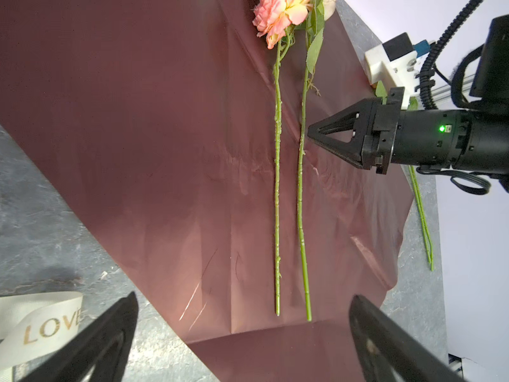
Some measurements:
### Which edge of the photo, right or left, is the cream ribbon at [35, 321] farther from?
right

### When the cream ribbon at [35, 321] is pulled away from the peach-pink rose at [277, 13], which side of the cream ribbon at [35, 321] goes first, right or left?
left

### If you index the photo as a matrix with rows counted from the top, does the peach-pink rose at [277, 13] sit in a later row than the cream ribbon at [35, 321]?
no

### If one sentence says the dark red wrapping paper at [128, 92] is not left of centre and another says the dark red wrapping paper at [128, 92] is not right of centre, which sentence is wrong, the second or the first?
the first

